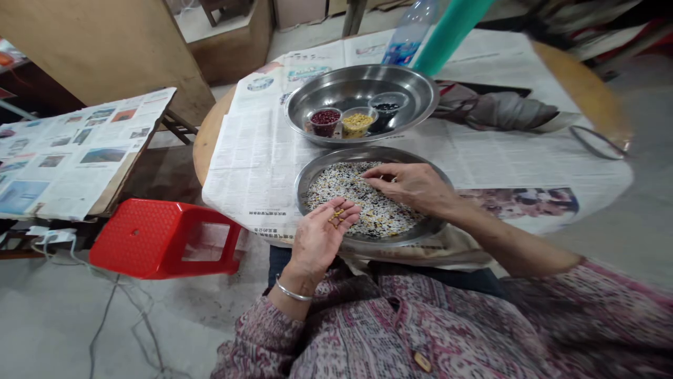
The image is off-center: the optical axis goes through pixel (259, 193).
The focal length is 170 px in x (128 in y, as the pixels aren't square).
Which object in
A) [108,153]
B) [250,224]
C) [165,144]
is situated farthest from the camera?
[165,144]

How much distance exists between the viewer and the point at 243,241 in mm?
905

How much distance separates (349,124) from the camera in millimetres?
342

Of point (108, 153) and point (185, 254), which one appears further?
point (185, 254)

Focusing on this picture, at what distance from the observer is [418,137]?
35.1cm

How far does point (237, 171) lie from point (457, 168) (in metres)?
0.445

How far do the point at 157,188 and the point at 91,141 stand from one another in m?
0.511

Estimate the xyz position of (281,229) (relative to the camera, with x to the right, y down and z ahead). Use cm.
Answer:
(4.4, 9.7, 34.2)

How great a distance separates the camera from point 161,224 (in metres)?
0.531

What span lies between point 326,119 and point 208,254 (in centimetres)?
97.5

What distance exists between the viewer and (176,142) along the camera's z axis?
144.8cm

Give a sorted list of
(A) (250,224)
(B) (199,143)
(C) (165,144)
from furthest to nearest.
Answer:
1. (C) (165,144)
2. (B) (199,143)
3. (A) (250,224)

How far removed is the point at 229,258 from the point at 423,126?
34.21 inches

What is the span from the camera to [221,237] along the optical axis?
96.0 centimetres

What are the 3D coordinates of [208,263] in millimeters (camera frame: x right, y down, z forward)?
(-200, 363, 660)

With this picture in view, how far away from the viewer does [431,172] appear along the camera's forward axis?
22.7 centimetres

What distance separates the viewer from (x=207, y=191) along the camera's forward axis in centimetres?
43.9

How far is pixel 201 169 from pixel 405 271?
548mm

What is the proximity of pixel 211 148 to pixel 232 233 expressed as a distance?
505 millimetres

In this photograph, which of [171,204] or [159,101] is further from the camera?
[159,101]

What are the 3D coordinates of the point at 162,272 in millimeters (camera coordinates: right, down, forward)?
(-279, 299, 482)

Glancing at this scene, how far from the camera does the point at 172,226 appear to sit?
0.518m

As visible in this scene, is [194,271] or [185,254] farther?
[185,254]
